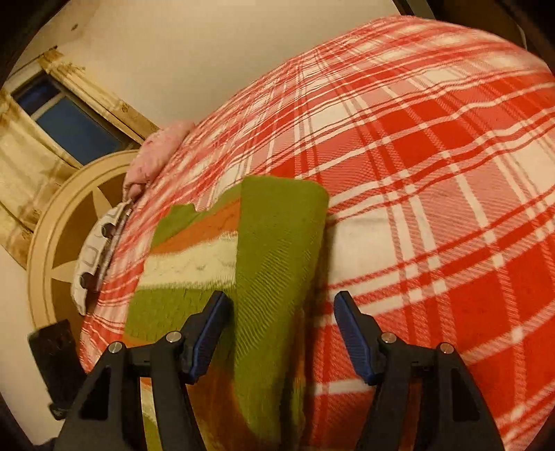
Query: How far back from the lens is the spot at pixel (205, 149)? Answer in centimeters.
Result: about 49.0 centimeters
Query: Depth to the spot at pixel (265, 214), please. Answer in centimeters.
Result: about 13.4 centimeters
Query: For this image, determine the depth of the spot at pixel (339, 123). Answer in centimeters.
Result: about 18.5 centimeters
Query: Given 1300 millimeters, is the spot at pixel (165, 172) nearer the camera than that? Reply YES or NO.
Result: YES
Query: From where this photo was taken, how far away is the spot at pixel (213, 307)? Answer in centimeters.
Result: about 9.8 centimeters
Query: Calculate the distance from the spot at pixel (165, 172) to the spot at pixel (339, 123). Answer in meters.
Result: about 0.822 meters
